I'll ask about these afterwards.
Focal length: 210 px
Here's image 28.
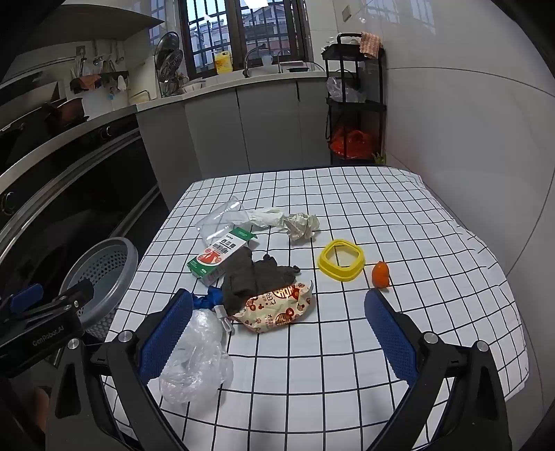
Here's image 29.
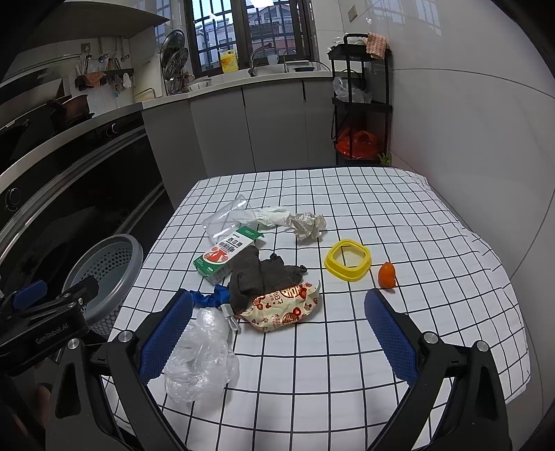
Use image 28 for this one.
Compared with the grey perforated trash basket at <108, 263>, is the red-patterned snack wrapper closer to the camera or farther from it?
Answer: closer
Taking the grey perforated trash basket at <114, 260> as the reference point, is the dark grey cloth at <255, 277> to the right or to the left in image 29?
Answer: right
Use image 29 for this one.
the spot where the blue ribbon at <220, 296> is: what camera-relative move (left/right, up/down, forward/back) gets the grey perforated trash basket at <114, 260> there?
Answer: right 38.5 cm, down 1.4 cm and back 19.5 cm
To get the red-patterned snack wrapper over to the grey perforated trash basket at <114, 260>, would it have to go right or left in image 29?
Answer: left
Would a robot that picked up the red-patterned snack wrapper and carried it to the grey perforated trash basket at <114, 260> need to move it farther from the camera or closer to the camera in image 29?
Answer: farther
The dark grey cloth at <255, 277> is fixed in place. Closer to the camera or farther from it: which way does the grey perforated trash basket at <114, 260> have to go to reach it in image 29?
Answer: closer
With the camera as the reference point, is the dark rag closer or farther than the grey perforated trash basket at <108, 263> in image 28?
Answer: closer
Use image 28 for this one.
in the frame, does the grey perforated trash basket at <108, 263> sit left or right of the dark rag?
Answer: left
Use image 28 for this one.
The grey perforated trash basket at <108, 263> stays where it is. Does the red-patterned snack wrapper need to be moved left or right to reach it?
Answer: left
